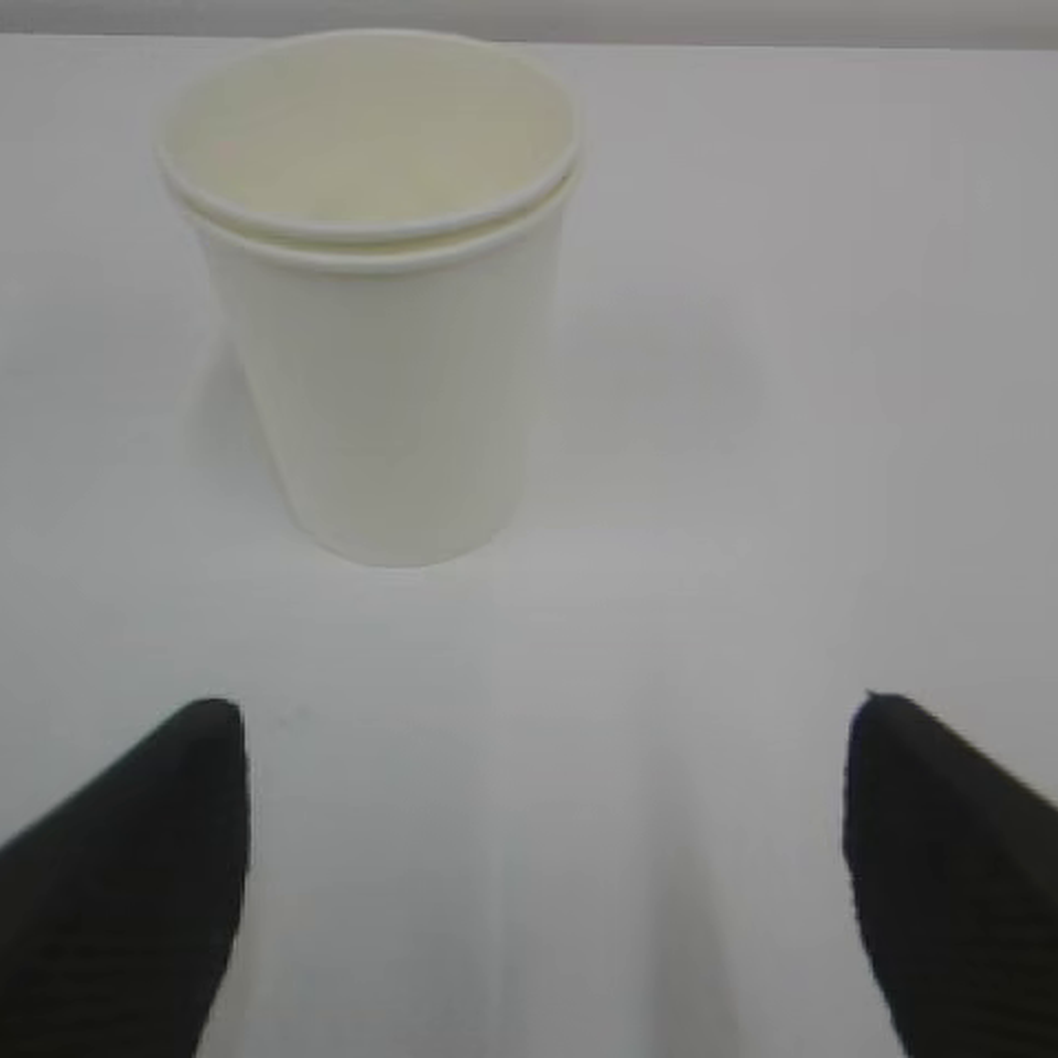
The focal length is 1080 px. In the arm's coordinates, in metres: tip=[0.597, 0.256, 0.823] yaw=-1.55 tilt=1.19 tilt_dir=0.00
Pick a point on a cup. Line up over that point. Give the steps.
Cup: pixel (384, 287)
Spot straight below the gripper: (521, 1003)
Error right in the picture ≈ -0.026 m
Error up in the picture ≈ 0.080 m
Picture right, in the arm's axes = (cos(yaw), sin(yaw)) = (cos(-1.55), sin(-1.55)) = (0.021, -1.000)
Picture up, in the arm's axes = (-sin(yaw), cos(yaw)) = (1.000, 0.021)
Move = error right × picture right + error up × picture up = -0.026 × (0.021, -1.000) + 0.080 × (1.000, 0.021) = (0.079, 0.028) m
New position = tip + move = (0.597, 0.256) + (0.079, 0.028) = (0.676, 0.284) m
Length of the move = √(0.079² + 0.028²) = 0.084 m
Lined up already (within 0.02 m)? 0.084 ≥ 0.02, so no
